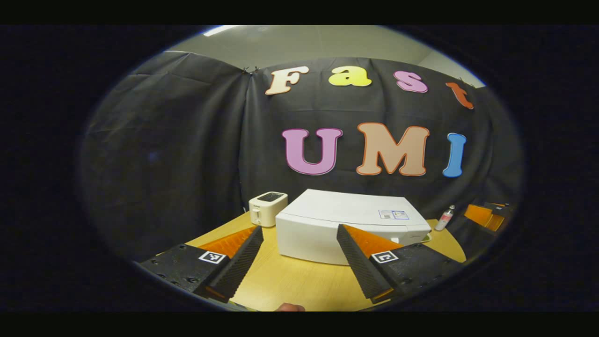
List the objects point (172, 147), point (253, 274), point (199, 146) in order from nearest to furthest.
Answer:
1. point (253, 274)
2. point (172, 147)
3. point (199, 146)

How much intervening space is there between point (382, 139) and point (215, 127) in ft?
2.79

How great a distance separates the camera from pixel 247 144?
2.772 feet

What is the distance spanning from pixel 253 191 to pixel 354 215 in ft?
2.10

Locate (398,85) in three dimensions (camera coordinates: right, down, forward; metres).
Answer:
(0.521, -0.508, 0.543)

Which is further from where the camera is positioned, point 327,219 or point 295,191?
point 295,191

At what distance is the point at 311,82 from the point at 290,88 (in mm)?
129

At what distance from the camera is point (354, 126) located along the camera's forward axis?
0.64m

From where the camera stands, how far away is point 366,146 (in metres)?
0.61

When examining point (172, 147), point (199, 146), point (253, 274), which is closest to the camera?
point (253, 274)

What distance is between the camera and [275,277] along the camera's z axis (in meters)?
0.33

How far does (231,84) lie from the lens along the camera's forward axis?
72.2 centimetres

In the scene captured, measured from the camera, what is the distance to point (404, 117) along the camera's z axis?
1.825 ft

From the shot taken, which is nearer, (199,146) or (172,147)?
(172,147)

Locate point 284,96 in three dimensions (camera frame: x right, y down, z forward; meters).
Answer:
(-0.091, -0.481, 0.765)

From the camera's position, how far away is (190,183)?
600mm

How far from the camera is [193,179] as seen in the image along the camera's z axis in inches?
24.30

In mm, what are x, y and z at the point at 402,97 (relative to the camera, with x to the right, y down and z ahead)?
(528, -428, 548)

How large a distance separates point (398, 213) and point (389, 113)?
53.1 centimetres

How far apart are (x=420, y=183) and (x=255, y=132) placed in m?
0.94

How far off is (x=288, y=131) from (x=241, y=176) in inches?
16.64

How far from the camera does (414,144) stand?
53.3 cm
